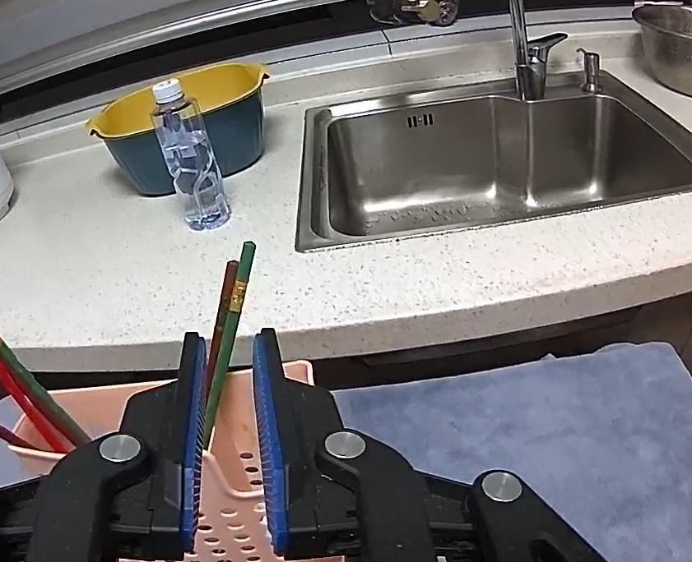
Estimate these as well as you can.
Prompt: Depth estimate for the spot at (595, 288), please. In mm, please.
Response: 424 millimetres

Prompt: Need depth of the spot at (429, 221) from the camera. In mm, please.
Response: 868 millimetres

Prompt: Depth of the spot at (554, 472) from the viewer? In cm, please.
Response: 33.8 centimetres

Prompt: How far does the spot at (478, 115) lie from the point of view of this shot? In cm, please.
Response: 83.0 centimetres

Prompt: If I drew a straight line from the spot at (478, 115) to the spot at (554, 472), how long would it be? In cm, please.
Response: 64.9 centimetres

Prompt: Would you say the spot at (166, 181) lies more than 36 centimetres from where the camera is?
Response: yes

